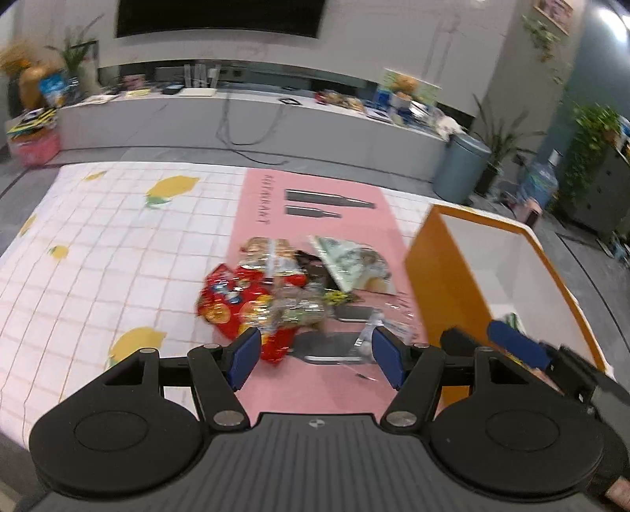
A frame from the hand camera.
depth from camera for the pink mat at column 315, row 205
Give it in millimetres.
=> Close to 515 mm.
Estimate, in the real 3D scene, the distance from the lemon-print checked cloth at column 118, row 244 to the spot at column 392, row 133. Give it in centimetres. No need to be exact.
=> Roughly 147 cm in a straight line.
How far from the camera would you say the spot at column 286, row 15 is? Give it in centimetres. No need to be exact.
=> 109 cm.
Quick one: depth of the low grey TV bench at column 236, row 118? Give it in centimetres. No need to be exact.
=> Somewhere near 135 cm.
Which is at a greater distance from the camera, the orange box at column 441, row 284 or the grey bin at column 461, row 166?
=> The grey bin, it's more distant.
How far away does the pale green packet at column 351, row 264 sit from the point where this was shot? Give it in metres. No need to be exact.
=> About 0.36 m.
